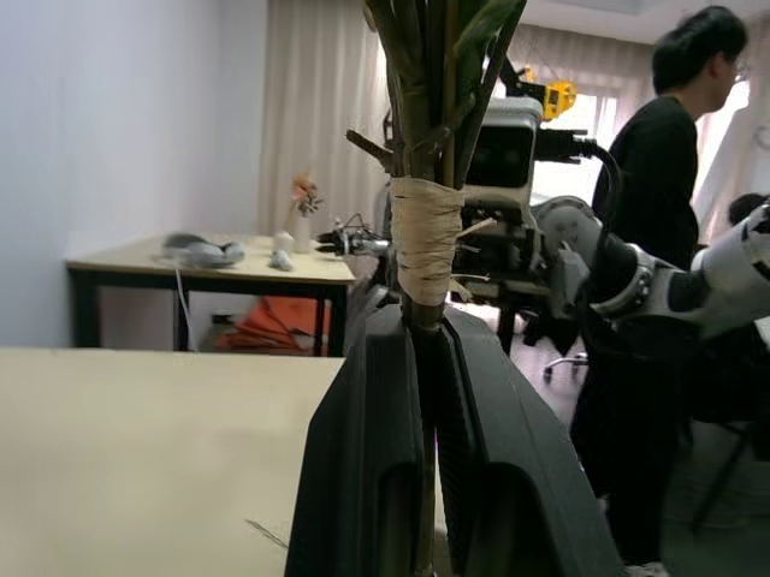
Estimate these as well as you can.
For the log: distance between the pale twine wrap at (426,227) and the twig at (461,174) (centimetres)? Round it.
1 cm
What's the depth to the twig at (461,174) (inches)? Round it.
3 in
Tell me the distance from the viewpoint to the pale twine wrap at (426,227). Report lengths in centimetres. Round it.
8 cm
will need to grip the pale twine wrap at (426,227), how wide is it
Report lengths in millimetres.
10 mm
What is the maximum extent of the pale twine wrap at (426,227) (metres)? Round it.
0.02 m
